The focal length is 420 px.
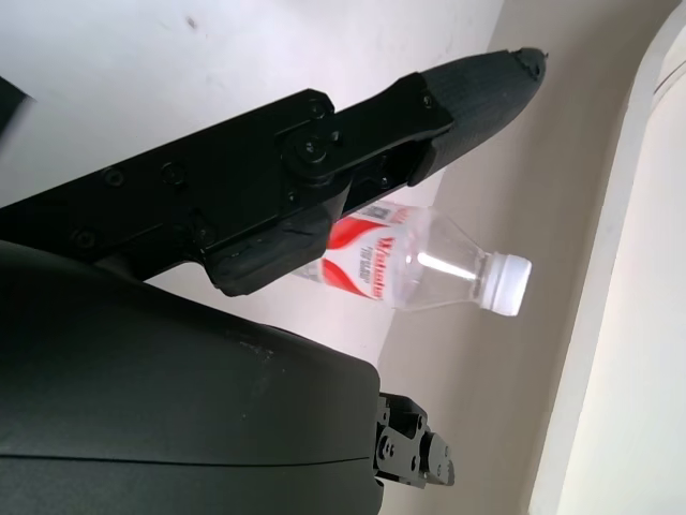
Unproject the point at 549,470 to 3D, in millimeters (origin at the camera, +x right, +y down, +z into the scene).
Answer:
(335, 359, 709)

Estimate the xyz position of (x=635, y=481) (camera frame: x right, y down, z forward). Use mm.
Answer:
(514, 403, 757)

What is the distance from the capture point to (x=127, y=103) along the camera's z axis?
0.619ft

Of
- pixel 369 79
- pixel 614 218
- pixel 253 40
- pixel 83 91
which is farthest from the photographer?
pixel 614 218

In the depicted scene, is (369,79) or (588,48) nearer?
(369,79)

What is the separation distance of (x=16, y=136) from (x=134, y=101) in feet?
0.171

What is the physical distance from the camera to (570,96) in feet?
2.989

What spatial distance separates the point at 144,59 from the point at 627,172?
764 mm

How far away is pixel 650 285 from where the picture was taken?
0.743 meters

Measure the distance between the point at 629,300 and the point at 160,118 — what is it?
80.8 cm

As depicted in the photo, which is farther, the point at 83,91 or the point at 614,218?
the point at 614,218

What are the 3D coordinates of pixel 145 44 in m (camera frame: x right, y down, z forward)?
(-0.094, -0.097, 0.190)

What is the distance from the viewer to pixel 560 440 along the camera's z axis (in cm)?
71.2

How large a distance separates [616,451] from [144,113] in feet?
2.965

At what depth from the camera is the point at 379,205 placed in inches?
9.61

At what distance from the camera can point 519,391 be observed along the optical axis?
83.4cm

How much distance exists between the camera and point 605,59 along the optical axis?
2.912 feet

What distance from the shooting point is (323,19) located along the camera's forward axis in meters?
0.305

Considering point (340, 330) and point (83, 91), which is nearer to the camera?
point (83, 91)

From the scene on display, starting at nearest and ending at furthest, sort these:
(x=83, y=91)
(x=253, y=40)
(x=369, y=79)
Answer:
(x=83, y=91), (x=253, y=40), (x=369, y=79)

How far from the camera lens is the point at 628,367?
749 millimetres

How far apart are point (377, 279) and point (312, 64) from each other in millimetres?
175

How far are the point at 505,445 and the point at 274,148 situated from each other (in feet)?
2.980
